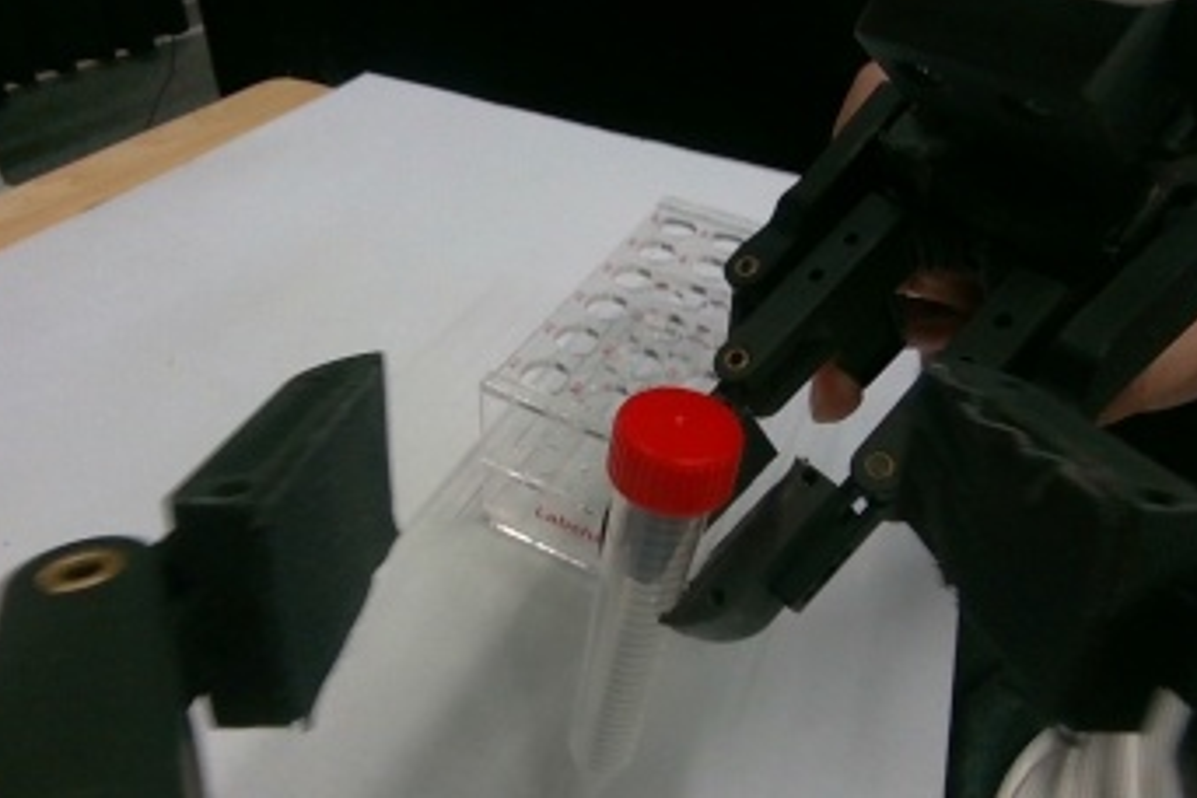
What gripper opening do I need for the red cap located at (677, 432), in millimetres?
20 millimetres
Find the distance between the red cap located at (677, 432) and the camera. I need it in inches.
4.7 inches
